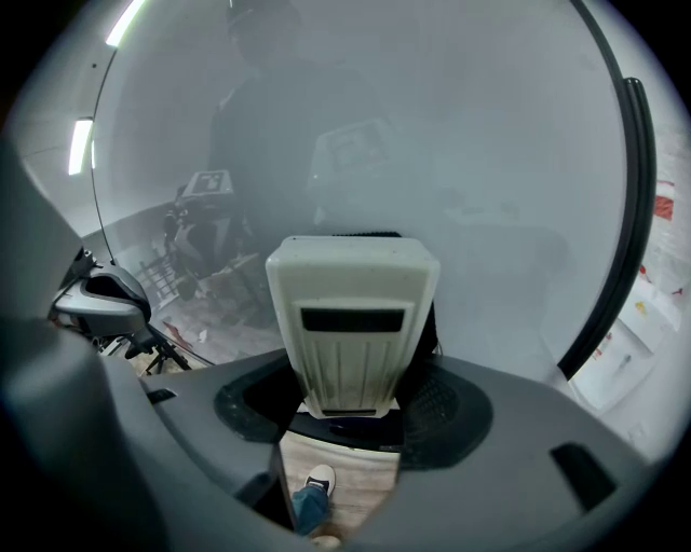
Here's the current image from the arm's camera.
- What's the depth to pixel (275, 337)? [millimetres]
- around 134 millimeters
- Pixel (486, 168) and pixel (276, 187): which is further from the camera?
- pixel (276, 187)
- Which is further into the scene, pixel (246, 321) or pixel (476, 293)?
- pixel (246, 321)
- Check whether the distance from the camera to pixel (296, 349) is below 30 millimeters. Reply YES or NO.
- NO
